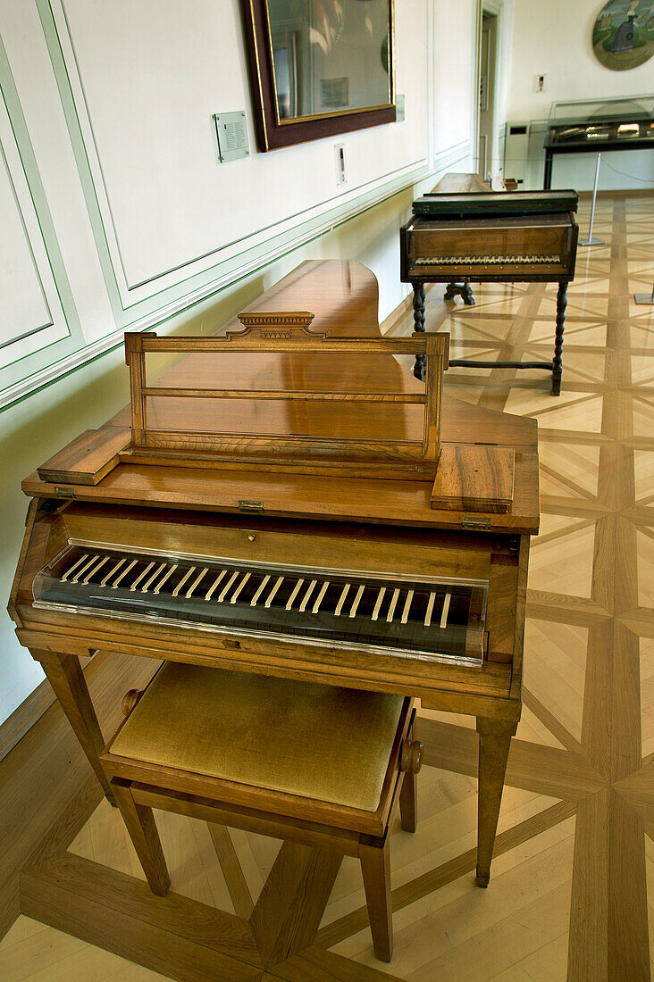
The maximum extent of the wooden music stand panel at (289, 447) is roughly sixty centimetres.
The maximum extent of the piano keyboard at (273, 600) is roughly eighty-one centimetres.
